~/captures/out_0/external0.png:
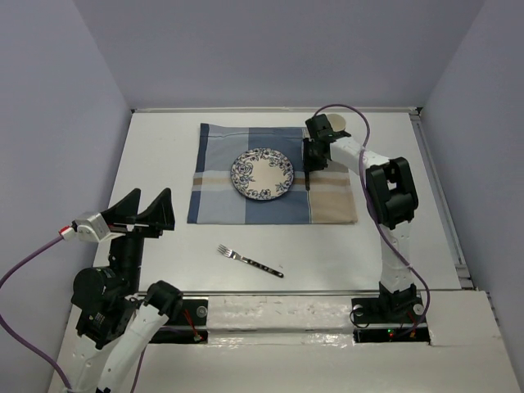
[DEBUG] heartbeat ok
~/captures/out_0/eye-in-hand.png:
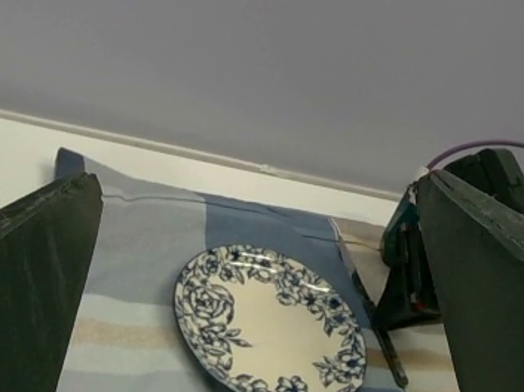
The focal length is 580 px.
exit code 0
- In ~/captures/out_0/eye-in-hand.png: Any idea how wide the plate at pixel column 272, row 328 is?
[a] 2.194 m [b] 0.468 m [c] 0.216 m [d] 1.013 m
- c
